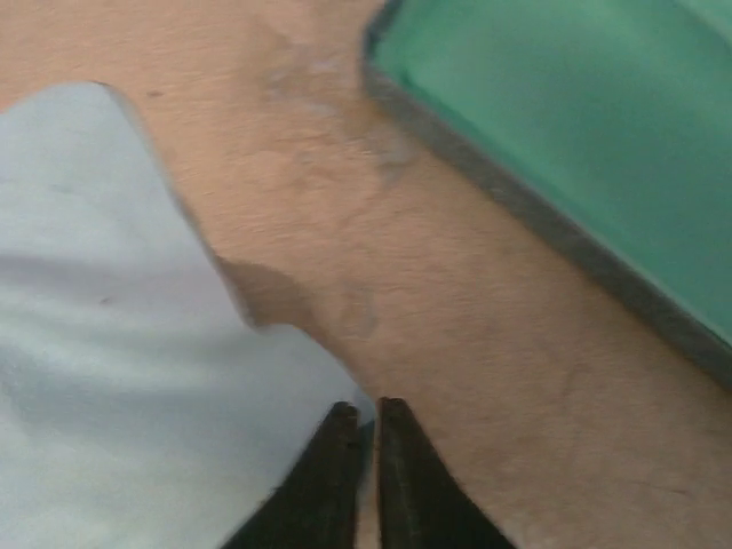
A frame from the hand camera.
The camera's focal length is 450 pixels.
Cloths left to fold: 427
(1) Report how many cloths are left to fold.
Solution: There are 427 cloths left to fold.
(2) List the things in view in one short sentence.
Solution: A pale grey cloth, a green box-like object with a dark edge, a brown surface and dark gripper fingers are in view.
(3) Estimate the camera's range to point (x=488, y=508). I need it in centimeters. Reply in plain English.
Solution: Seen from the camera, point (x=488, y=508) lies at a depth of 10.9 cm.
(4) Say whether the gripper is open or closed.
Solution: The gripper is closed, or very nearly so.
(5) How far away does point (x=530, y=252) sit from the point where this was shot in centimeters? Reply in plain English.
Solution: The range from the camera to point (x=530, y=252) is 11.4 cm.
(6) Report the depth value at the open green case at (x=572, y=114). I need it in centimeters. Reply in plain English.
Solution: The distance from the camera to the open green case at (x=572, y=114) is 11.7 cm.
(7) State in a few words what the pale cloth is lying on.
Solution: A brown, worn surface.
